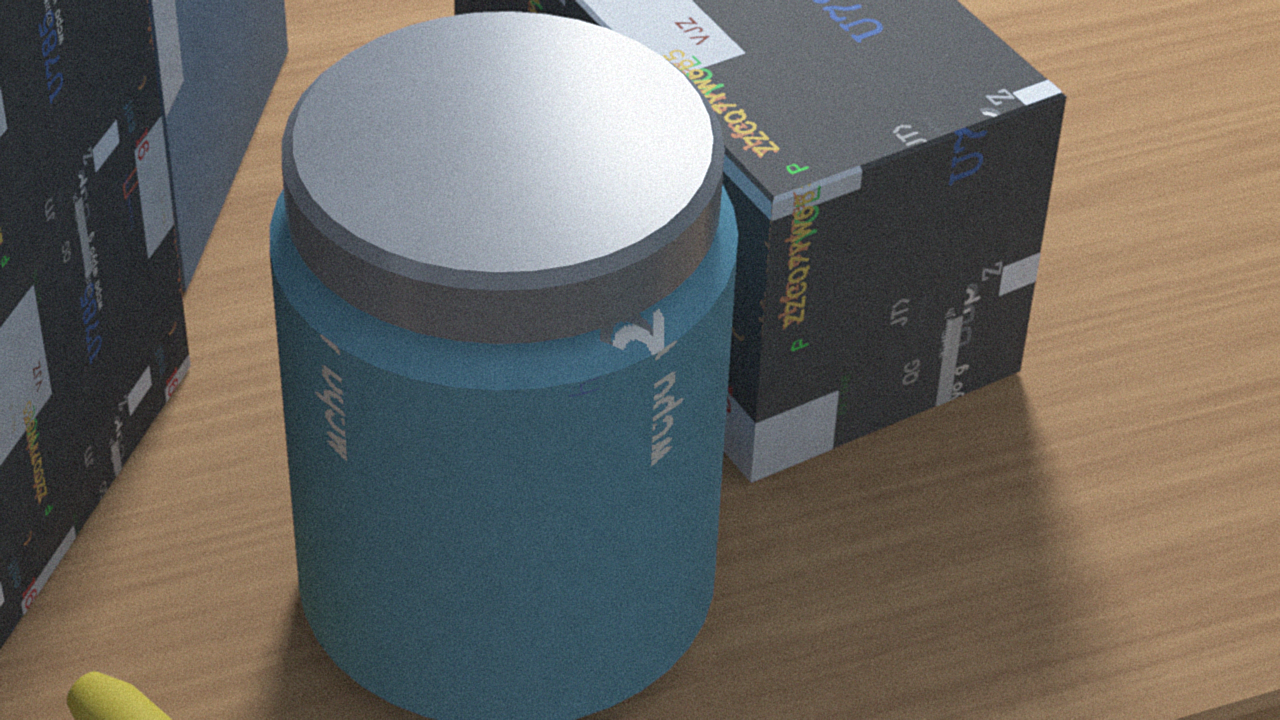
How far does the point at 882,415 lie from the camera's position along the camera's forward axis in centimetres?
54.0

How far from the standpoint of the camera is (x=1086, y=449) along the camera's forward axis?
1.777 ft

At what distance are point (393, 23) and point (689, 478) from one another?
21.9cm

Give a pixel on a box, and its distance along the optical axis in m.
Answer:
(859, 202), 0.495 m

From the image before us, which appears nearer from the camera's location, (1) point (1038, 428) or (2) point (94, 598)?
(2) point (94, 598)

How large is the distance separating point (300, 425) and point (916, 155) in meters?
0.126

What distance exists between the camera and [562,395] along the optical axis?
1.392 feet

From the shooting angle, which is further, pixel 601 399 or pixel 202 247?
pixel 202 247

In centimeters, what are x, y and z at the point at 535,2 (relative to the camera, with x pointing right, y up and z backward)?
(-2.1, 7.2, -54.4)

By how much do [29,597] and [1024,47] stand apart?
27.5cm

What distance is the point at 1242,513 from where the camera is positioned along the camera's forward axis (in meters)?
0.530

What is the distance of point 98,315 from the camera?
1.645 feet

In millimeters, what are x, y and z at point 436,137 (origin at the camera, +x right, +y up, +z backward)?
(-33, 36, -435)

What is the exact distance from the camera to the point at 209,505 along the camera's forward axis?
1.718ft

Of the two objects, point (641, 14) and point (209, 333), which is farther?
point (209, 333)

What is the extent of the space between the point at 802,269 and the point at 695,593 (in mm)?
64

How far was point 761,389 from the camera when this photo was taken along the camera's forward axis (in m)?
0.514

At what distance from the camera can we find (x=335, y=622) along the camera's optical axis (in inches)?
18.84
